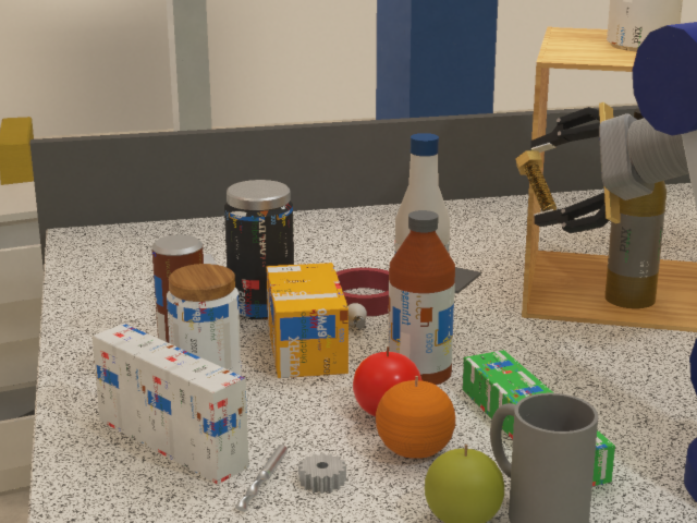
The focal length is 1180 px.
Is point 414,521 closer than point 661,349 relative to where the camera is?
Yes

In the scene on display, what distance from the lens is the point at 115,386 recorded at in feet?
3.665

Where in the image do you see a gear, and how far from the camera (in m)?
(322, 473), 1.036 m

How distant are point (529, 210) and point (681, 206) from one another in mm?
509

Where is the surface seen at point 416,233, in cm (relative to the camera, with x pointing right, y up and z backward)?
(6.8, 2.8, -118.2)

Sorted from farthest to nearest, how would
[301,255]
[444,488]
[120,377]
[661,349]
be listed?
1. [301,255]
2. [661,349]
3. [120,377]
4. [444,488]

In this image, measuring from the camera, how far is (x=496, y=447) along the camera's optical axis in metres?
1.024

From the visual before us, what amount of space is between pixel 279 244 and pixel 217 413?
1.162 feet

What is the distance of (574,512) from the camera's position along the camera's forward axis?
0.961 meters

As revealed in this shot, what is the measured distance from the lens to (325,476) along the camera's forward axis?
1033 millimetres

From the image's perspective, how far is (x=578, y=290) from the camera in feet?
4.726

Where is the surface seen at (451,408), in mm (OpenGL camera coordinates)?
(94, -134, -1075)

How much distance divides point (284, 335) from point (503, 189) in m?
0.670

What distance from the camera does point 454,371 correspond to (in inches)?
49.35

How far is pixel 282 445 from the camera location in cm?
109.2

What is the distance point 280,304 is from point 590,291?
16.63 inches

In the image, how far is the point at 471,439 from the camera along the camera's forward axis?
1.121 m

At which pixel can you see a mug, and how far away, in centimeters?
(548,458), 94.0 centimeters

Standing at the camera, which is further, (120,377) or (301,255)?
(301,255)

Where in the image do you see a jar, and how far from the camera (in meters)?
(205, 314), 1.127 meters
